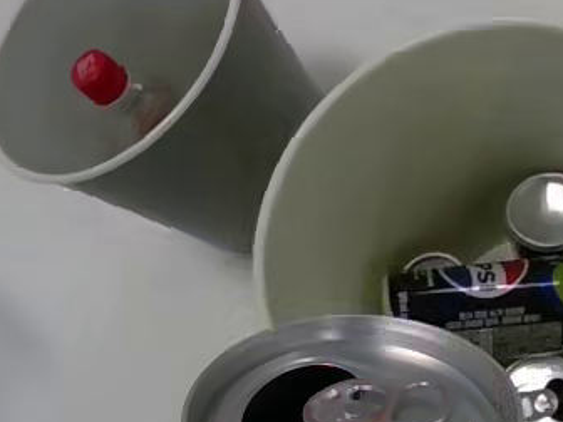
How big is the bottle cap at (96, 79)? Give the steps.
Real span ≈ 3.1 cm
Edges: (84, 94), (114, 60)
Apparent span = √((114 − 84)² + (94 − 60)²) = 45 px
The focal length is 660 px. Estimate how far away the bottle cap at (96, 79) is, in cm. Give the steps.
Depth = focal length × real span ÷ apparent span = 660 × 3.1 ÷ 45 = 45.5 cm
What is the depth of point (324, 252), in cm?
35.6
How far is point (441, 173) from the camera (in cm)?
40.0
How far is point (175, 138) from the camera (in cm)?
38.4
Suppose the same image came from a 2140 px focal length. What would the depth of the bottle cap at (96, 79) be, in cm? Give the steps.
Depth = focal length × real span ÷ apparent span = 2140 × 3.1 ÷ 45 = 147.4 cm
